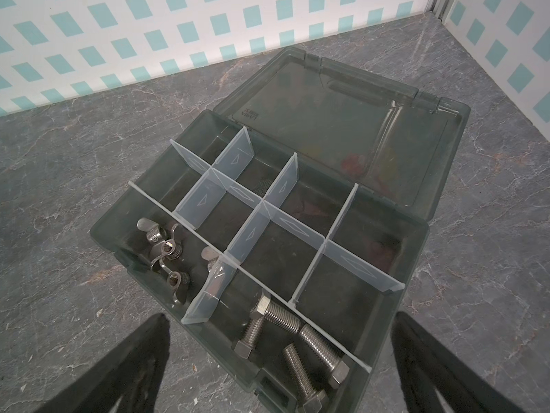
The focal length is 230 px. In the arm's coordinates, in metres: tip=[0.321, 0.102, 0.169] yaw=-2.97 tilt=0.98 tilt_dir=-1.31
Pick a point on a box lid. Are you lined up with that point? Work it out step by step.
Box lid: at (362, 122)
Spot straight below the gripper: (297, 333)
Offset right in the image ≈ 0.105 m
Offset up in the image ≈ 0.250 m
Image right, in the arm's axes = (cos(yaw), sin(yaw)) = (cos(-2.97), sin(-2.97)) = (-0.985, -0.171)
Image up, in the arm's axes = (-sin(yaw), cos(yaw)) = (0.171, -0.985)
Move = offset right × image right + offset up × image up = 0.105 × (-0.985, -0.171) + 0.250 × (0.171, -0.985) = (-0.061, -0.264) m
New position = tip + move = (0.321, 0.102) + (-0.061, -0.264) = (0.260, -0.162) m
Distance to move = √((-0.061)² + (-0.264)²) = 0.271 m
Lined up (within 0.02 m)? 0.271 ≥ 0.02, so no
